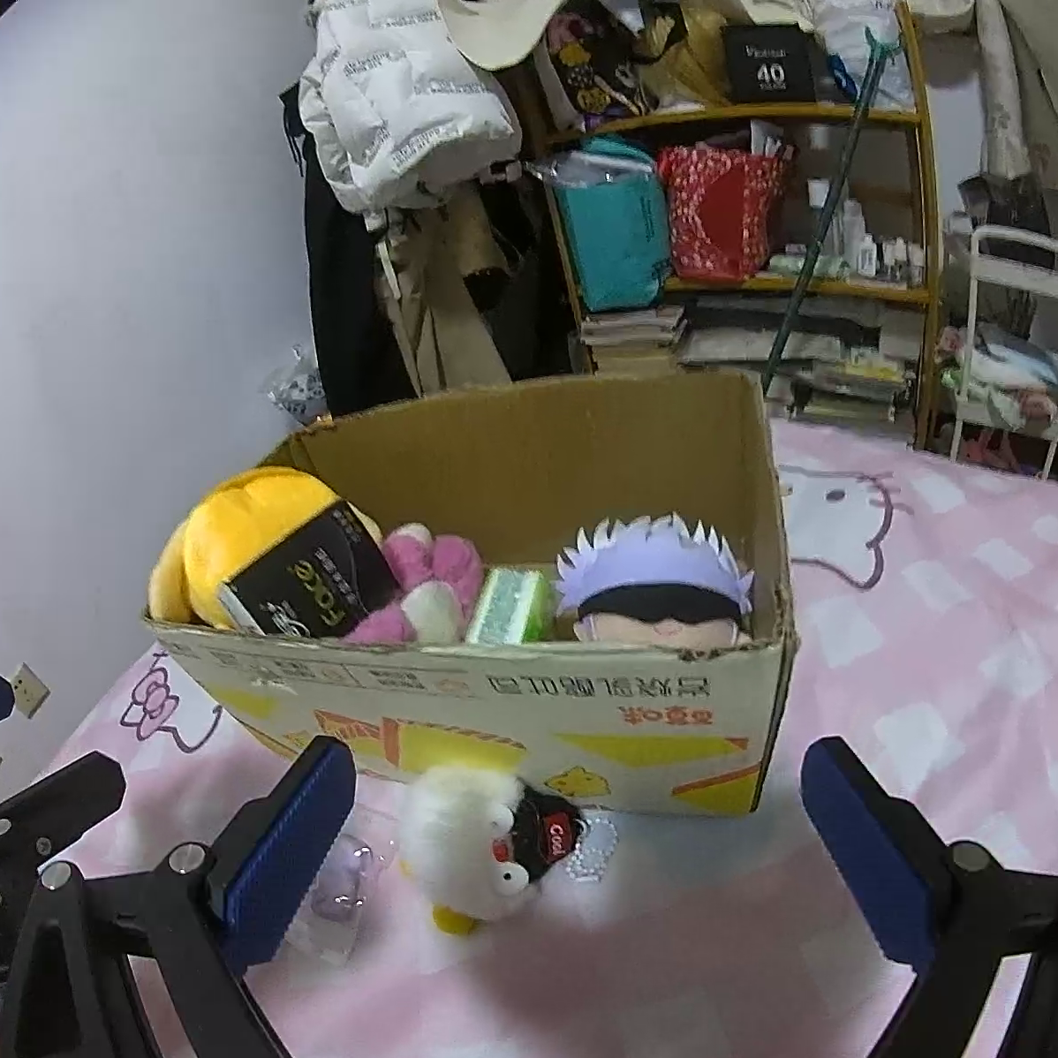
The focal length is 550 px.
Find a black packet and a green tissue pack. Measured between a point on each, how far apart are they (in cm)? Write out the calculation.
Black packet: at (316, 574), depth ≈ 18.6 cm
Green tissue pack: at (506, 604), depth ≈ 21.5 cm
Offset in the image plane ≈ 7.0 cm
Depth offset = 21.5 - 18.6 = 2.9 cm
Distance = sqrt(offset in the image plane^2 + depth offset^2) = sqrt(7.0^2 + 2.9^2) = 7.6 cm
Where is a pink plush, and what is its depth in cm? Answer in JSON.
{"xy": [431, 574], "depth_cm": 23.9}
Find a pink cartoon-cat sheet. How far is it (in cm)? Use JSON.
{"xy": [1023, 661], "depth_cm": 19.9}
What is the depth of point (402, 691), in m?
0.151
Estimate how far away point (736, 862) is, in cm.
17.7
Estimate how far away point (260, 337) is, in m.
0.947
